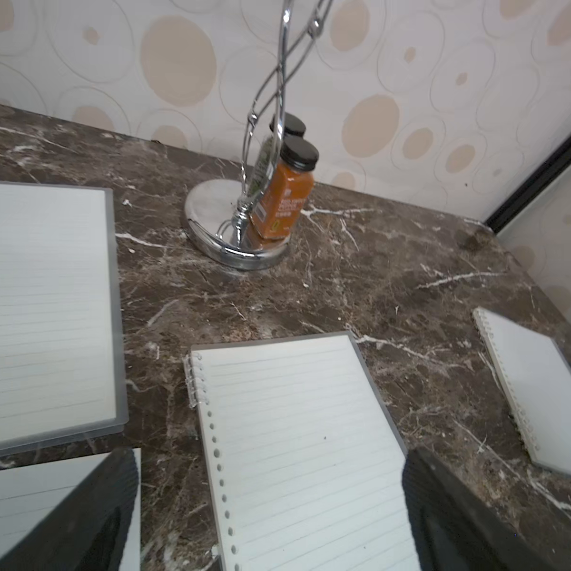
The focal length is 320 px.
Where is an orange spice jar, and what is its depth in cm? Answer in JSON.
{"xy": [276, 212], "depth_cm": 36.5}
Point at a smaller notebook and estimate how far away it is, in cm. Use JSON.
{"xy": [549, 403], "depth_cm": 41.2}
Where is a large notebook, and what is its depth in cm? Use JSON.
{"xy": [305, 450], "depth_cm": 27.5}
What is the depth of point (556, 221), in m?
0.681
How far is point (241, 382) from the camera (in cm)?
29.1
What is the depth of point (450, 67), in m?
0.523
